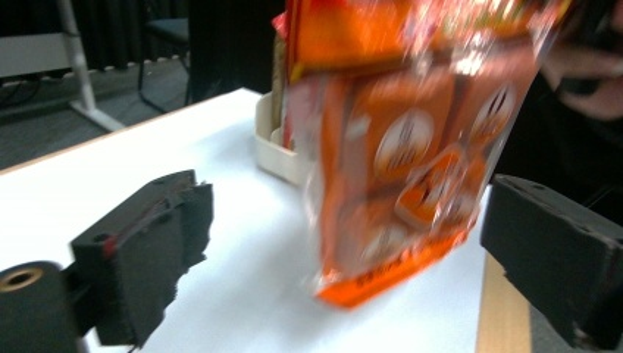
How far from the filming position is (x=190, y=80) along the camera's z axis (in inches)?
56.99

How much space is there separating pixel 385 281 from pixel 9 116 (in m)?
2.015

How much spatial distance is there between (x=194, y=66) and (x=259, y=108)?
115.0 cm

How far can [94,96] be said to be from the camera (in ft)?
5.947

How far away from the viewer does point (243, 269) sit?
30.3 cm

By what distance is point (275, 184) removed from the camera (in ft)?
1.375

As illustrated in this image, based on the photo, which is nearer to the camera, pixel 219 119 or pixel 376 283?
pixel 376 283

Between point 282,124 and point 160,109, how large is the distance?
1.637 m

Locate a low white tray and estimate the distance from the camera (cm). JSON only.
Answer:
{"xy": [275, 158], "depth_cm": 40.8}

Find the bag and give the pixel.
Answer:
(412, 147)

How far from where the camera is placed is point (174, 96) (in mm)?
1952

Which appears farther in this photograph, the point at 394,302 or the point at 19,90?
the point at 19,90

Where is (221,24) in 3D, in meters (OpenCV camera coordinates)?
(-0.356, -0.599, 1.246)

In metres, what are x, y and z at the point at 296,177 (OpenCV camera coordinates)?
(-0.020, 0.000, 0.408)

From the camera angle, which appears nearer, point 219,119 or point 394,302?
point 394,302

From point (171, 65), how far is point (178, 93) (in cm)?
49.1

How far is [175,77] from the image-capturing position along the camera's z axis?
2.183m

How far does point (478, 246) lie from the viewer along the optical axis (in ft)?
1.284

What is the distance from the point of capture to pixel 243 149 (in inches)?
18.62
